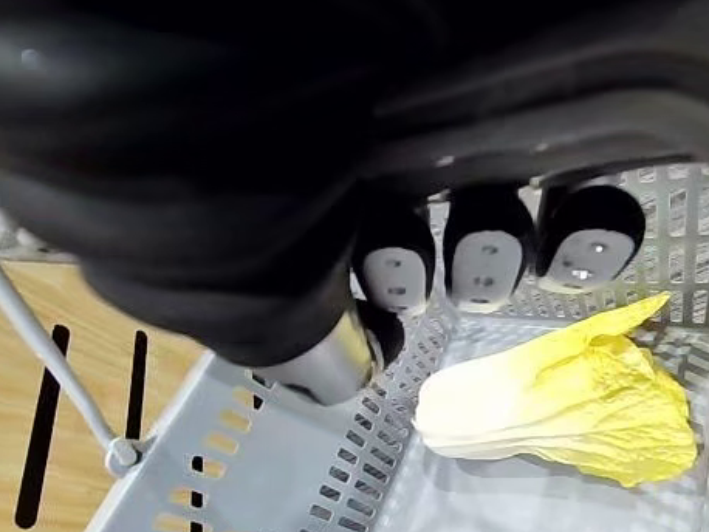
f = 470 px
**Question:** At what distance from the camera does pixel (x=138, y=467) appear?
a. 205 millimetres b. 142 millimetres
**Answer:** a

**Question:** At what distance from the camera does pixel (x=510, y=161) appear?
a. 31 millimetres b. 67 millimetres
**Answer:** b

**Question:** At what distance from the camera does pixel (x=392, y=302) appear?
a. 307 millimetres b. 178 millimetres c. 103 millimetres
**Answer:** c

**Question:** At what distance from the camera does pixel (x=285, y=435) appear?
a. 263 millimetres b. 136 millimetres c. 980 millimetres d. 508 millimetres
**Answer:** a

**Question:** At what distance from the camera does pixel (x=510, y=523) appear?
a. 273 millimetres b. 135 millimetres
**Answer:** a

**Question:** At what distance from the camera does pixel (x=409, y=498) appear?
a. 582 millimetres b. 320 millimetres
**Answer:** b

